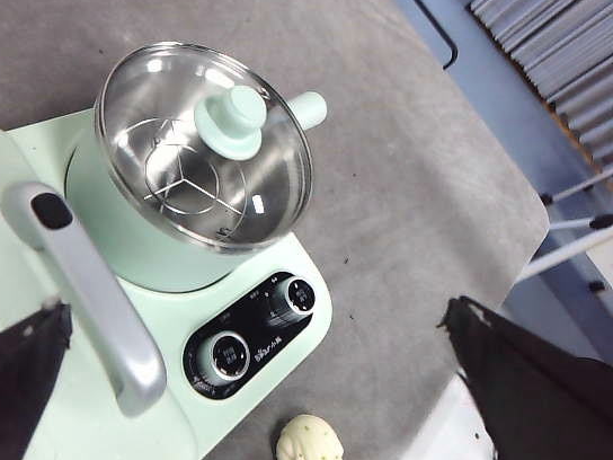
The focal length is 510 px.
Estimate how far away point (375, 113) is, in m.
0.732
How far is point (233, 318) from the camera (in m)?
0.389
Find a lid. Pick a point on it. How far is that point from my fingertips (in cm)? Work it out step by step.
Where the fingertips would meet: pixel (265, 315), depth ≈ 12.3 cm
Lid: pixel (238, 179), depth ≈ 37.3 cm
Forward = object depth - fingertip depth = 37.3 - 12.3 = 25.0 cm
Right of the fingertips ≈ -1.8 cm
Down from the fingertips ≈ -3.9 cm
Distance = √(forward² + right² + down²) = √(25.0² + (-1.8)² + (-3.9)²) = 25.4 cm
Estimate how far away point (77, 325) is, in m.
0.292
